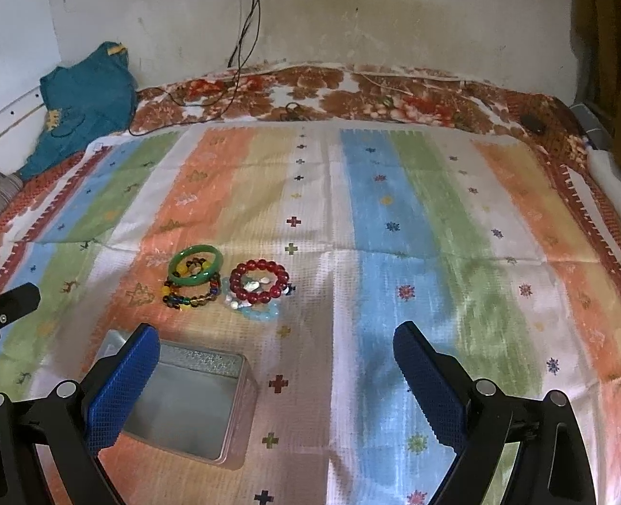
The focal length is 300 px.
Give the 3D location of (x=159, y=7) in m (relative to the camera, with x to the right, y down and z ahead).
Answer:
(-0.494, -0.852, 0.657)

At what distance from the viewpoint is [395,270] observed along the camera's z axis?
0.355 meters

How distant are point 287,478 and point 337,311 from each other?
7.08 inches

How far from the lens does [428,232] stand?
1.321 feet

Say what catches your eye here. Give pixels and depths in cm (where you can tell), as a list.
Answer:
- open silver tin box (185, 407): 23.8 cm
- red bead bracelet (259, 281)
- multicoloured bead bracelet (190, 296)
- green bangle (194, 263)

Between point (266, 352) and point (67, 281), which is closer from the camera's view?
point (266, 352)

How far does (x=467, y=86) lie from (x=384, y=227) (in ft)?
2.460

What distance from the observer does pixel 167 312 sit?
0.320m

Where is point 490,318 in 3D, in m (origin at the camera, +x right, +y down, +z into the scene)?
(0.219, 0.079, 0.305)

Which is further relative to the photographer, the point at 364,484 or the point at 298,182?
the point at 298,182

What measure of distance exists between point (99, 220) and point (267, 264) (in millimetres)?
337

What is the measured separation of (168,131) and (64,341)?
59.2 cm

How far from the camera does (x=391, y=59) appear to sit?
788mm

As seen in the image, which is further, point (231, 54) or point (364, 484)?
point (231, 54)

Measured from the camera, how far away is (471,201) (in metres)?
0.462

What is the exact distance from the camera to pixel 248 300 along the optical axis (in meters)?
0.309

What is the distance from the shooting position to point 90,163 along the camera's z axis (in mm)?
599

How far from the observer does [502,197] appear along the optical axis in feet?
1.558
